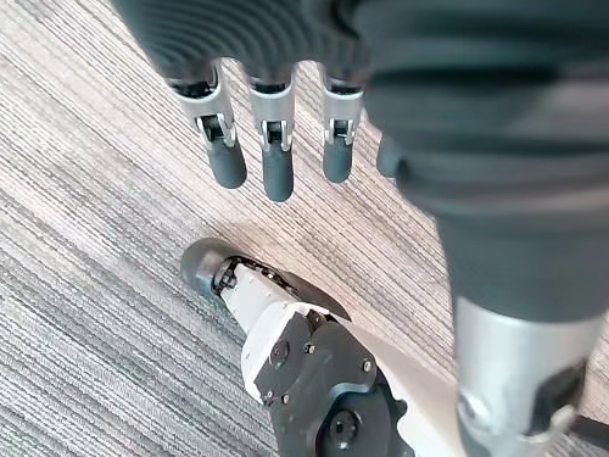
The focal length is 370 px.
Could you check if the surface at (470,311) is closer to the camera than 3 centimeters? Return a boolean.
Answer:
false
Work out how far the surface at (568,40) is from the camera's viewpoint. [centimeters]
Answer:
It's roughly 4.4 centimeters from the lens.
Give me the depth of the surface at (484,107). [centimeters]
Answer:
It's about 5.0 centimeters away.
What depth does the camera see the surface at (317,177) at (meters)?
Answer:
Somewhere near 0.465 meters.
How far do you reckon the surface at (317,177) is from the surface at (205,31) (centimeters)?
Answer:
approx 39.1 centimeters
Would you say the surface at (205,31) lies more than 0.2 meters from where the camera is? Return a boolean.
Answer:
false
